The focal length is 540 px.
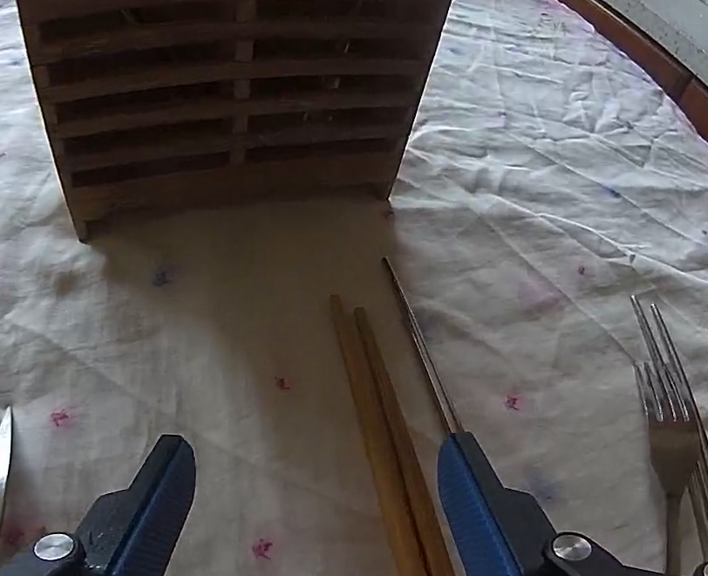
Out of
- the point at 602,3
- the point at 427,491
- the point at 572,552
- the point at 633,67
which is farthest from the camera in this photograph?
the point at 602,3

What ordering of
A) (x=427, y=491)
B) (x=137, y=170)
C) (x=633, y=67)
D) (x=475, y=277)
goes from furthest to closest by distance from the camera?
(x=633, y=67) > (x=475, y=277) > (x=137, y=170) > (x=427, y=491)

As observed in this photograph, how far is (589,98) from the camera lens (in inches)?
14.44

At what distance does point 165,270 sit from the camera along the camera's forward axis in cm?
19.6

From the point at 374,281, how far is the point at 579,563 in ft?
0.501

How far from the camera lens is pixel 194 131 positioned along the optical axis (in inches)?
7.33

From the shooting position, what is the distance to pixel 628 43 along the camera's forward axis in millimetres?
504

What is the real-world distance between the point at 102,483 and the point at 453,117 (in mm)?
263

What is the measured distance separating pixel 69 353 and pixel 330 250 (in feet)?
0.361

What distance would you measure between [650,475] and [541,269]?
0.104m

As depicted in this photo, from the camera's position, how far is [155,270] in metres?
0.196

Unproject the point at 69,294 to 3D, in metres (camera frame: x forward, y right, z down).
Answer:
(0.182, -0.106, 0.002)

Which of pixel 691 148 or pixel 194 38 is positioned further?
pixel 691 148

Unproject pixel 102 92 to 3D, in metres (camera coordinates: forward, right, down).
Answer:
(0.158, -0.083, -0.066)

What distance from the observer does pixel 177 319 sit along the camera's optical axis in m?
0.185

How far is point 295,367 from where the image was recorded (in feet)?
0.600

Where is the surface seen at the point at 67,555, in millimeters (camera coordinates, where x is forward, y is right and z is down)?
(66, -43, 40)

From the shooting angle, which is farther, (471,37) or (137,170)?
(471,37)

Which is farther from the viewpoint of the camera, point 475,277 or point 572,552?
point 475,277

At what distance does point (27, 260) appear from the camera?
0.187 metres

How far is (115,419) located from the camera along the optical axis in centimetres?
15.7

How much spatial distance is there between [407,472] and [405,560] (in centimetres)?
2.9

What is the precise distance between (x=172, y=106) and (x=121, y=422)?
0.355ft
